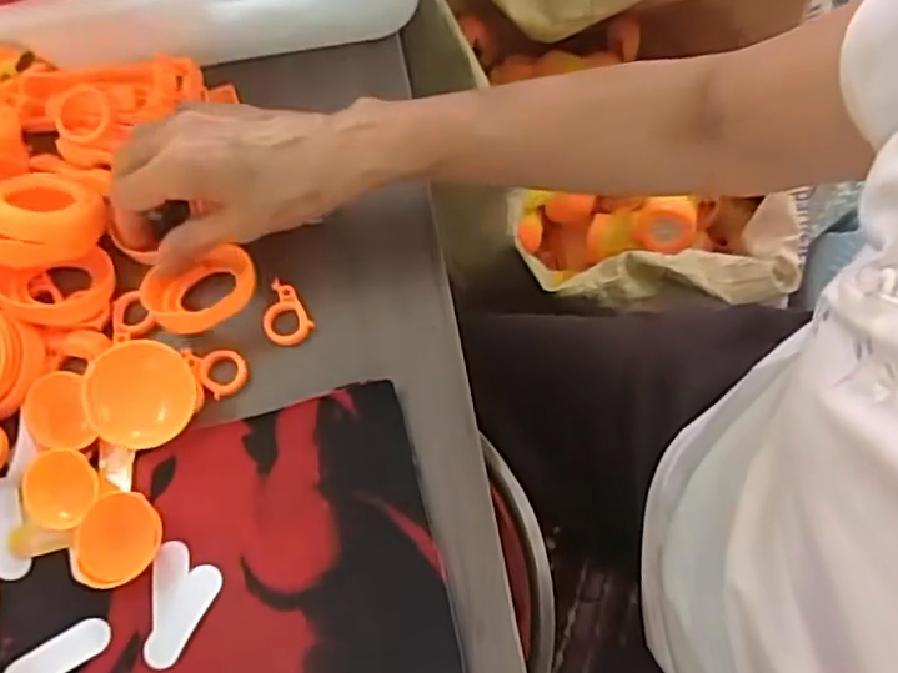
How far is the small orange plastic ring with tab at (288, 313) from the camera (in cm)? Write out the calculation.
Endpoints: (284, 281), (284, 348)
True span ≈ 3.6 cm
Span in pixels = 348 - 281 = 67 px
Focal length ≈ 780 px
Depth = focal length · true span / span in pixels = 780 · 3.6 / 67 = 41.9 cm
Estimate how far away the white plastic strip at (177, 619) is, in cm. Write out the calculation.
Endpoints: (192, 565), (151, 669)
True span ≈ 5.3 cm
Span in pixels = √((192 - 151)² + (669 - 565)²) = 112 px
Depth = focal length · true span / span in pixels = 780 · 5.3 / 112 = 36.9 cm
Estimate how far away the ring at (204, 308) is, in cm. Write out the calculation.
Endpoints: (149, 314), (256, 272)
True span ≈ 6.2 cm
Span in pixels = √((256 - 149)² + (314 - 272)²) = 115 px
Depth = focal length · true span / span in pixels = 780 · 6.2 / 115 = 42.1 cm
